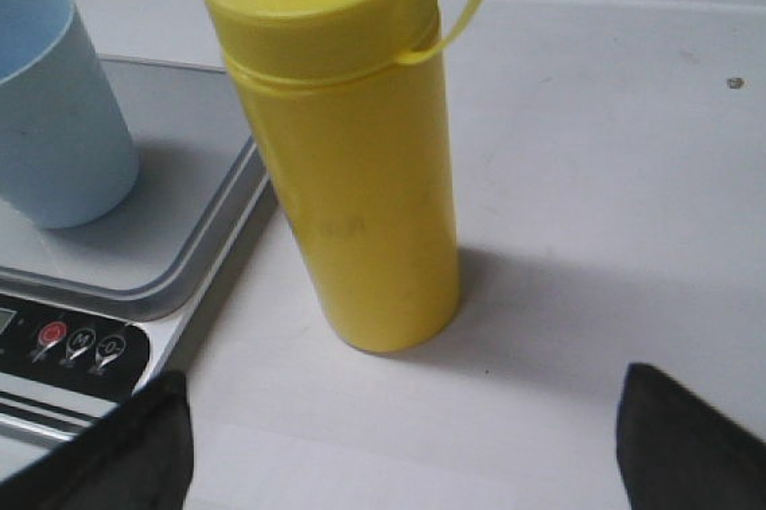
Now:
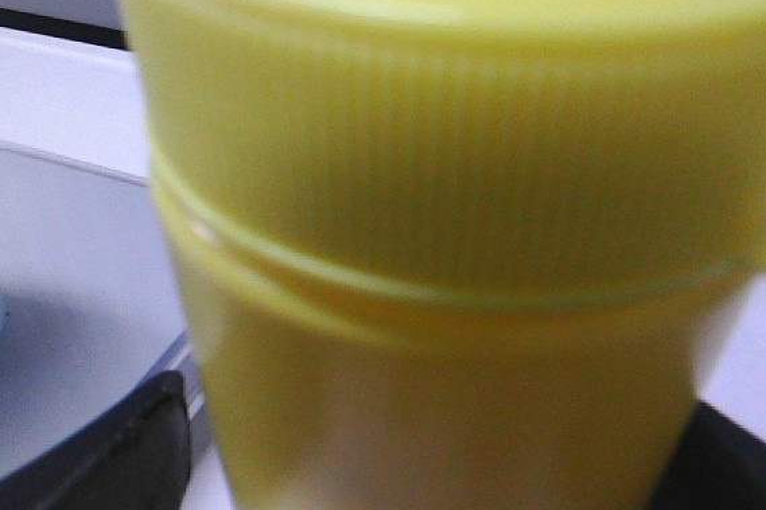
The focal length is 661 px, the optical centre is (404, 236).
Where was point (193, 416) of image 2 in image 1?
[256, 206]
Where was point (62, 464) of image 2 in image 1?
on the gripper
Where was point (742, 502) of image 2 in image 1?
on the gripper
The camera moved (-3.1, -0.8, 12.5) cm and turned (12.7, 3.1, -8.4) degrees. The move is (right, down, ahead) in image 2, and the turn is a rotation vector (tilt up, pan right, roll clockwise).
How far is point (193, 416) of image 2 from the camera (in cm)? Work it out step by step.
Same point in image 1: (256, 206)
Lens distortion: small
Corrected for the turn = (256, 206) rotated by (-12.7, -3.1, 8.4) degrees = (211, 329)
Disparity in y = 329 - 416 = -87 px
Pixels from centre = 329 - 236 = 93 px
Depth = (focal length * move down - pixels from centre * move ahead) / disparity = (661 * (-0.8) - 93 * 12.5) / (-87) = (-528.8 - 1162.5) / (-87) = -1691.3 / (-87) = 19.4 cm
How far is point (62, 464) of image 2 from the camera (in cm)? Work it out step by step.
Same point in image 1: it moves with the camera, so can't triangulate
Depth ~ 8.2 cm
